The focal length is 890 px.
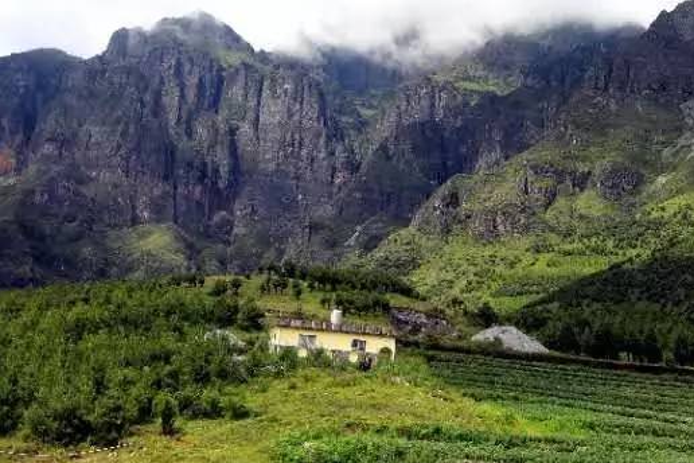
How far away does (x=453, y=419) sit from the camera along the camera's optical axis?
221 ft

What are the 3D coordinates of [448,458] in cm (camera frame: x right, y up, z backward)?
(670, -1486, -5655)

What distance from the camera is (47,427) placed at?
6133 centimetres

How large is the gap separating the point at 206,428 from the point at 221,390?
7.90 metres

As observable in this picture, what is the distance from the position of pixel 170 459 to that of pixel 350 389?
2053cm

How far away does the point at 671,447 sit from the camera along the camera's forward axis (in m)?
64.8

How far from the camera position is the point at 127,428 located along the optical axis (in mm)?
63107

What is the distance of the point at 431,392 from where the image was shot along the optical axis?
258 ft

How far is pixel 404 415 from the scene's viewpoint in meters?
67.1

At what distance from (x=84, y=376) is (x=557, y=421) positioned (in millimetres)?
37631

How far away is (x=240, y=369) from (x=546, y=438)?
27.8 metres

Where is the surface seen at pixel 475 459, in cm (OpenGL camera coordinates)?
(849, -1503, -5669)

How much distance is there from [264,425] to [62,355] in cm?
2139

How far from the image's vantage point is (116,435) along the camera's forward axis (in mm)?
61755

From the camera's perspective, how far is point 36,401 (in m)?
64.7

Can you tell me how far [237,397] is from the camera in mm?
70135

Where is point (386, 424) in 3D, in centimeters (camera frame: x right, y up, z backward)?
(304, -1422, -6398)
